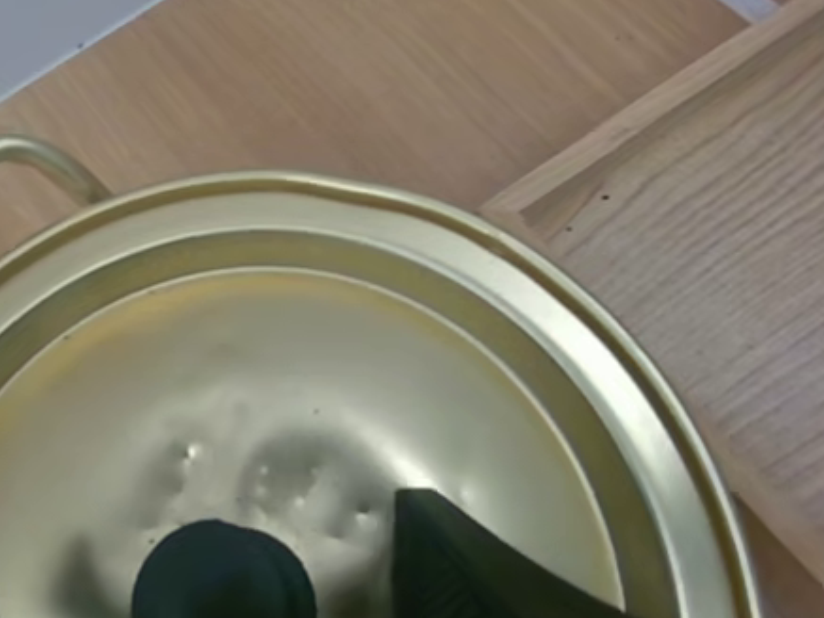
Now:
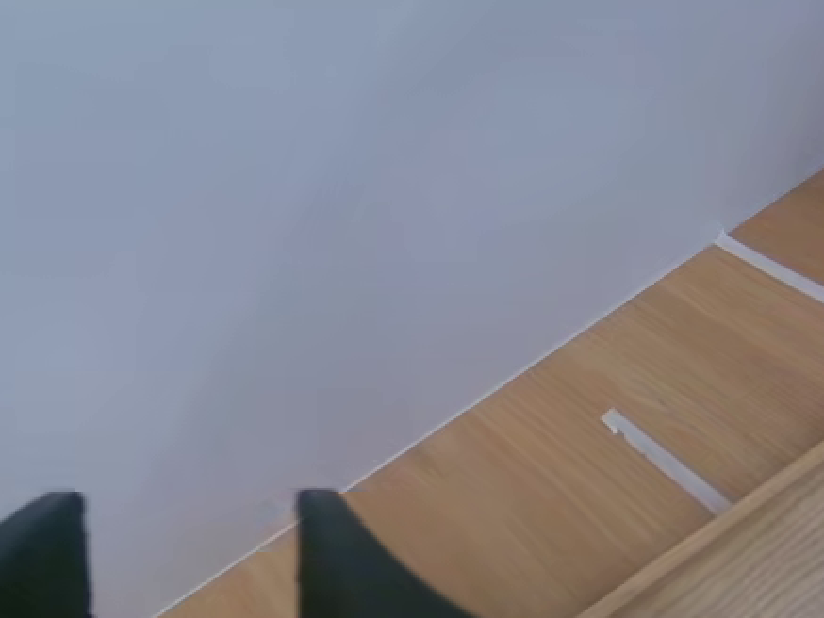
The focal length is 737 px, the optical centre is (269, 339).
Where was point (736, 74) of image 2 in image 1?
out of view
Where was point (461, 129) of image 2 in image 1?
out of view
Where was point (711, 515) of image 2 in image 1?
[743, 24]
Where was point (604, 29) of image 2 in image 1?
out of view
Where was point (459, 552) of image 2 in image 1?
[325, 100]
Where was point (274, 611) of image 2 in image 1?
[7, 205]
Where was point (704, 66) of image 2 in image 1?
out of view
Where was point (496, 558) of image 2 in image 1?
[388, 105]
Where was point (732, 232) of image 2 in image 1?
out of view
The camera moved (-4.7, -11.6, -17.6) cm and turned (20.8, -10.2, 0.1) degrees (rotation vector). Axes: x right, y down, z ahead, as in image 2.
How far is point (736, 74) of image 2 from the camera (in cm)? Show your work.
In image 1: out of view, so can't triangulate
Estimated depth ~ 42.5 cm
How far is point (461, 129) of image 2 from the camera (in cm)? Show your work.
In image 1: out of view, so can't triangulate
Estimated depth ~ 34.6 cm
